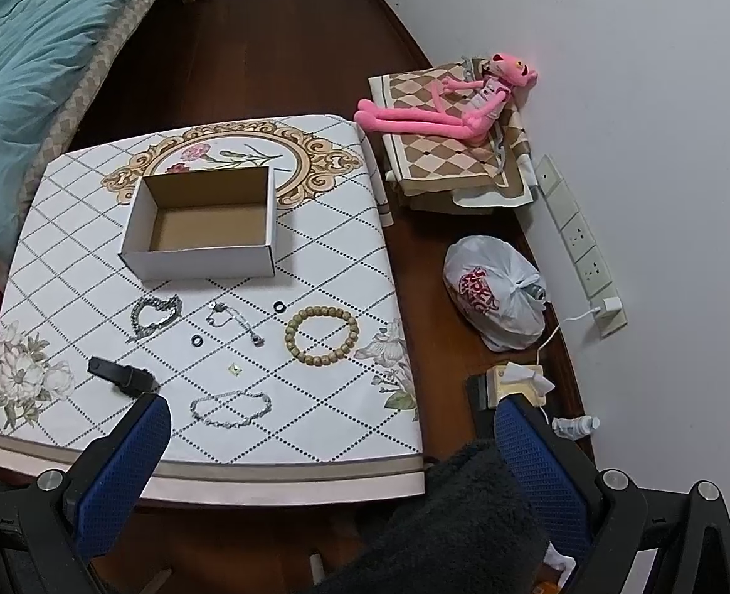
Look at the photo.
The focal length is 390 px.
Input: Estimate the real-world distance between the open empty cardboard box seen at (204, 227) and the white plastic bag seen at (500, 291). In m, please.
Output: 0.597
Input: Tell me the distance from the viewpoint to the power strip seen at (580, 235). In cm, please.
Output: 76.4
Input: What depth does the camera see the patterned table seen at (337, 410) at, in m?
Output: 0.400
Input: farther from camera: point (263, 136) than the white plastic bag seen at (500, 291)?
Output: No
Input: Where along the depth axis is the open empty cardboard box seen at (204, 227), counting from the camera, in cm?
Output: 47.4
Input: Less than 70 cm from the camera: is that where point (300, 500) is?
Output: Yes
